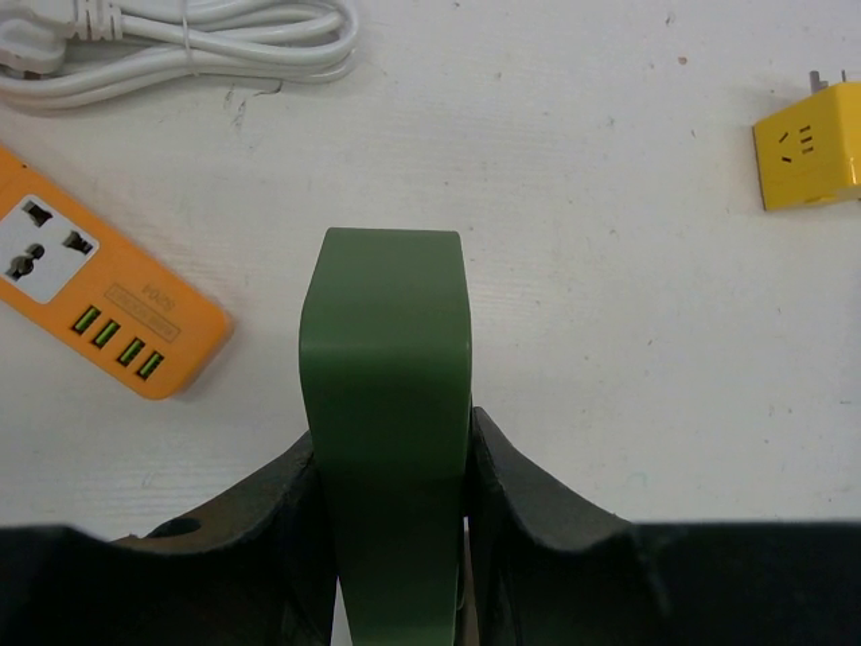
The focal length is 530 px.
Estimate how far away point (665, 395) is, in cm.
31.9
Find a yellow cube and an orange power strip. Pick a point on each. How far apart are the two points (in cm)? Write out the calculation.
Yellow cube: at (809, 144), depth: about 30.6 cm
Orange power strip: at (73, 275), depth: about 21.5 cm
Gap across the image: about 38.0 cm
Depth gap = 30.6 - 21.5 = 9.1 cm
Total distance = sqrt(gap across the image^2 + depth gap^2) = sqrt(38.0^2 + 9.1^2) = 39.1 cm
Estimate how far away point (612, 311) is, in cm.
31.2
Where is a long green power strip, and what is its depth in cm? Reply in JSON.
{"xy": [386, 337], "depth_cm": 8.4}
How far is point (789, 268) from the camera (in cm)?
34.7
